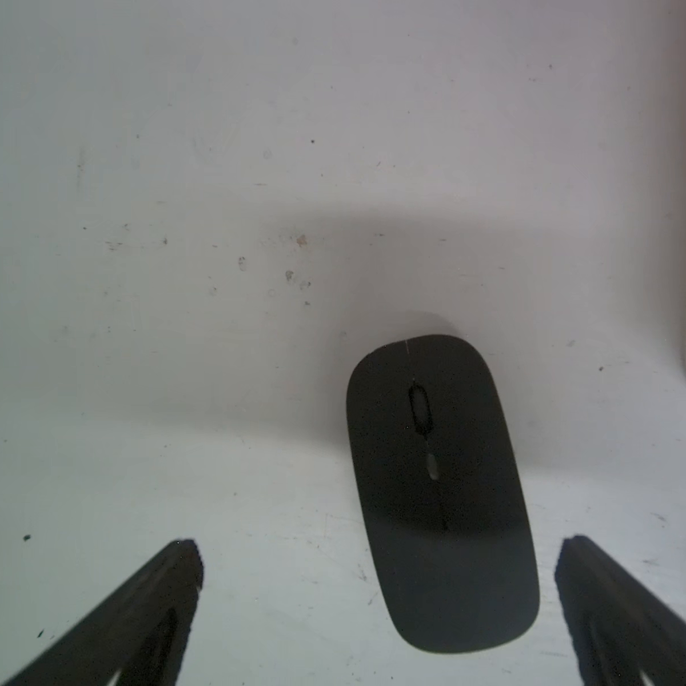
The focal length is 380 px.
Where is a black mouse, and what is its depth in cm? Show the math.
Location: (434, 465)
Opposite edges: (362, 511), (518, 479)
Span in pixels = √((518 - 362)² + (511 - 479)²) = 159 px
True span ≈ 5.7 cm
Depth = focal length × true span / span in pixels = 380 × 5.7 / 159 = 13.6 cm
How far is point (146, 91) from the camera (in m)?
0.171
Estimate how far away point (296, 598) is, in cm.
16.2
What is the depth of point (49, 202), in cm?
17.6
